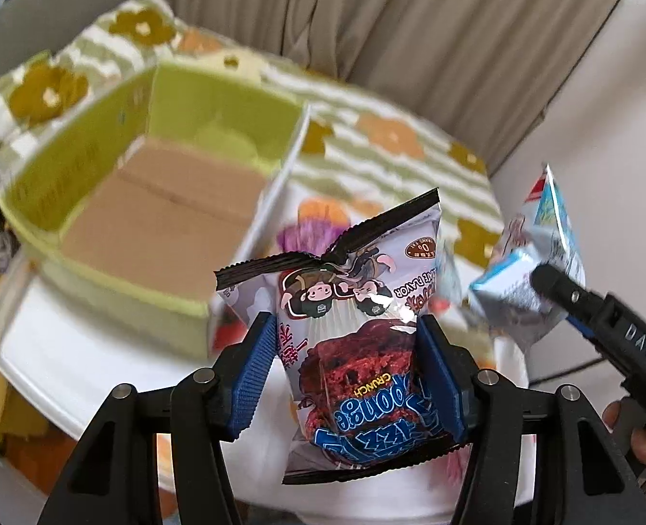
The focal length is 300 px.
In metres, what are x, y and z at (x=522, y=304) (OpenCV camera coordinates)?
(0.129, 0.029, 0.160)

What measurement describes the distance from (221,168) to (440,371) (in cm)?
39.6

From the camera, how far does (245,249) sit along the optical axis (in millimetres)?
205

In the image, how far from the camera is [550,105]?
2.979 feet

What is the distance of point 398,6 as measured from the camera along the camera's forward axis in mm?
867

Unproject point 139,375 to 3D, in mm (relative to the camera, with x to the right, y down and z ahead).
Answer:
(-178, 110, 230)

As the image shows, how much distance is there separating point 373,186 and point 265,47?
38.63 inches

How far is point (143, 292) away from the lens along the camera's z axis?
166mm

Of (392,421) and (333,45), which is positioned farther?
(333,45)

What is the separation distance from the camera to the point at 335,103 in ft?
3.236

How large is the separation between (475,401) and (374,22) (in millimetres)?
1371

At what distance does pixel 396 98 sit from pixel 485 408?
4.700 feet

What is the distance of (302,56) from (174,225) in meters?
1.177

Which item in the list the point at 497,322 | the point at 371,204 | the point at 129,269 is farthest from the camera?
the point at 371,204

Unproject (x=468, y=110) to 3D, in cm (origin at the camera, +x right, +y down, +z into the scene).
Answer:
(70.1, -73.6, 117.2)

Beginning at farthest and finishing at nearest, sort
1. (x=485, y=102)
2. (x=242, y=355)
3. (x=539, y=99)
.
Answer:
(x=485, y=102) > (x=539, y=99) > (x=242, y=355)

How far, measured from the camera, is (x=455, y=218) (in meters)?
0.843

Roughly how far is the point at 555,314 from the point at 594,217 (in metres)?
0.880

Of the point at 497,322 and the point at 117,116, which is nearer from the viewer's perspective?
the point at 497,322

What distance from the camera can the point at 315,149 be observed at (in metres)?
0.793

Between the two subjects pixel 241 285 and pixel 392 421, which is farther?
pixel 241 285

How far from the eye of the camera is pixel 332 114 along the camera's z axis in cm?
93.7

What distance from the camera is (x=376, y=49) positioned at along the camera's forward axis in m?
1.050
